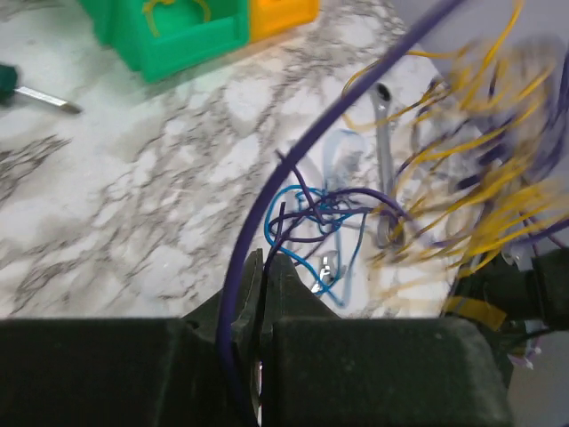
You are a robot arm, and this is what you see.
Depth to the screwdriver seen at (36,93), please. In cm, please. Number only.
24.1

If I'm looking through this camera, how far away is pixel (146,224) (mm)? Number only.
266

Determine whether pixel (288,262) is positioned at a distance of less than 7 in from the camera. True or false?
true

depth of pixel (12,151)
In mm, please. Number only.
233

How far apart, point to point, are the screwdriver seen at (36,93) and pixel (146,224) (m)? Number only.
0.117

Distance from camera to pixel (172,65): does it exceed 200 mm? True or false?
true

